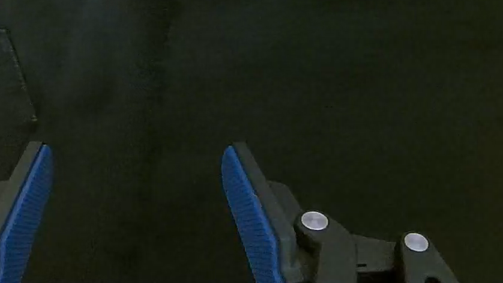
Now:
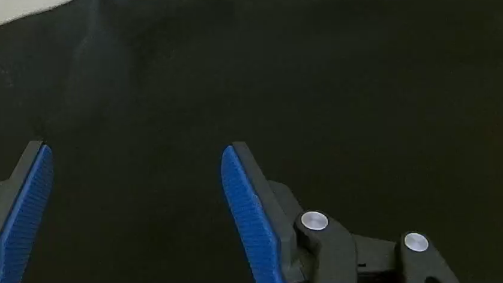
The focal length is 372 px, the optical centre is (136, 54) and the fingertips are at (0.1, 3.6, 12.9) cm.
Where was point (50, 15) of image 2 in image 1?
out of view
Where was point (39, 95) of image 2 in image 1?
[41, 59]
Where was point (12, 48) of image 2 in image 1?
[9, 5]
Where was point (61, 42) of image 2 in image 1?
out of view
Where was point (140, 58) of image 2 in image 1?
[159, 19]
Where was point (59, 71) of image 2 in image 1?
[63, 31]
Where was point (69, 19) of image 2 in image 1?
out of view
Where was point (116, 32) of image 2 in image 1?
out of view
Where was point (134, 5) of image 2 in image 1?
out of view
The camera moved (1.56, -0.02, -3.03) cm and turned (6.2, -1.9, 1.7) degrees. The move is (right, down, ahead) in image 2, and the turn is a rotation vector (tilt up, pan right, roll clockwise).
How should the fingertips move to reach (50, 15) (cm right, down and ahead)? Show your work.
Match in image 1: out of view, so can't triangulate
Depth by eye ≈ 26.8 cm
Right of the camera ≈ -6.4 cm
Down from the camera ≈ -2.8 cm
From the fingertips = (right, down, depth) - fingertips = (-6.4, -2.8, 26.8) - (0.1, 3.6, 12.9) = (-6.5, -6.4, 13.9) cm
Between the fingers? no
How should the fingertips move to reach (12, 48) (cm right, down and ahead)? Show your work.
Match in image 1: (9, 5)
Lens distortion: too large to triangulate
Depth by eye ≈ 25.9 cm
Right of the camera ≈ -9.0 cm
Down from the camera ≈ -0.4 cm
From the fingertips = (right, down, depth) - fingertips = (-9.0, -0.4, 25.9) - (0.1, 3.6, 12.9) = (-9.1, -4.0, 13.0) cm
Between the fingers? no
